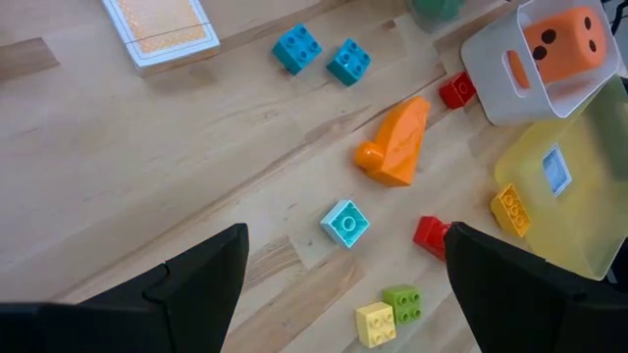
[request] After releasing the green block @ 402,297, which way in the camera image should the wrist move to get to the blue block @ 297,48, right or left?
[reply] left
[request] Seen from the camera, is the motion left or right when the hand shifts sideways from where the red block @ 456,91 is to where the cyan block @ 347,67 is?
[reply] left
